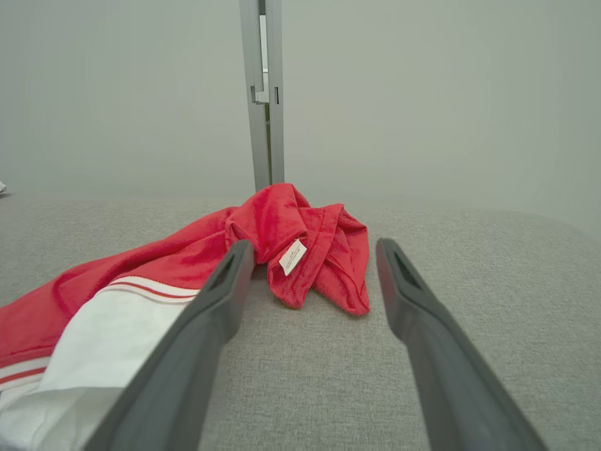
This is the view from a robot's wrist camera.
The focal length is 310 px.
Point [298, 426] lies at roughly 7.5 inches from the camera.
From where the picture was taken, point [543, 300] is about 11.3 inches away.
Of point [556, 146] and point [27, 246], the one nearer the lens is point [27, 246].
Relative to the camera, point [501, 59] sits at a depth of 23.4 inches.
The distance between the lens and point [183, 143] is 29.5 inches.
